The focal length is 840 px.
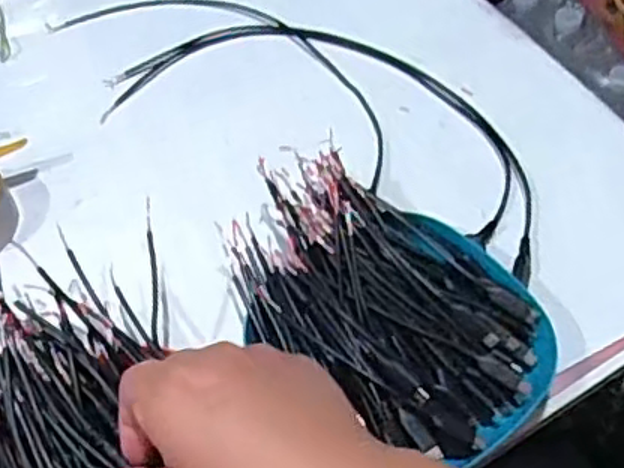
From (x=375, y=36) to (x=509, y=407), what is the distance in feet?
0.95

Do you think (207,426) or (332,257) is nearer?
(207,426)

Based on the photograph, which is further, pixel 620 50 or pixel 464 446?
pixel 620 50

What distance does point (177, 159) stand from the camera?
0.53 m

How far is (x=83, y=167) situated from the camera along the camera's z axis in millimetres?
530

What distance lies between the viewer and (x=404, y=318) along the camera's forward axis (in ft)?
1.40

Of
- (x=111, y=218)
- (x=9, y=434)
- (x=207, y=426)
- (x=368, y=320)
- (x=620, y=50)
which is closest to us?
(x=207, y=426)

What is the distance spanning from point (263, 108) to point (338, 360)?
0.20 m

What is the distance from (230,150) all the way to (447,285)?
17.1 centimetres

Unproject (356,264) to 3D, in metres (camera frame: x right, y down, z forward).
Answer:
(0.023, 0.016, 0.435)

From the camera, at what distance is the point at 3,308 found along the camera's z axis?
0.41 meters

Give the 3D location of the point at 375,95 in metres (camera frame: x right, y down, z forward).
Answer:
(0.042, -0.091, 0.550)

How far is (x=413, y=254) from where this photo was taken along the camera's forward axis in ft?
1.46

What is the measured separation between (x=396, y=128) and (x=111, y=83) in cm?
19.6

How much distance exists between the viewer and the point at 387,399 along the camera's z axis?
40.4cm

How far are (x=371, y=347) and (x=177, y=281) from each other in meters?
0.13

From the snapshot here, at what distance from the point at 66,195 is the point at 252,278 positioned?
0.15 m

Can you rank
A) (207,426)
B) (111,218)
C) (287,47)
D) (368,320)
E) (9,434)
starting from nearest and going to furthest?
(207,426) < (9,434) < (368,320) < (111,218) < (287,47)

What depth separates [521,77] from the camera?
21.79 inches

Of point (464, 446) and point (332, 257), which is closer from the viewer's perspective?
point (464, 446)

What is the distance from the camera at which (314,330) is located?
0.42m

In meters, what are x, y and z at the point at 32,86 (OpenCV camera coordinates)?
(-0.193, -0.102, 0.573)

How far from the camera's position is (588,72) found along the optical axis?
0.96 m
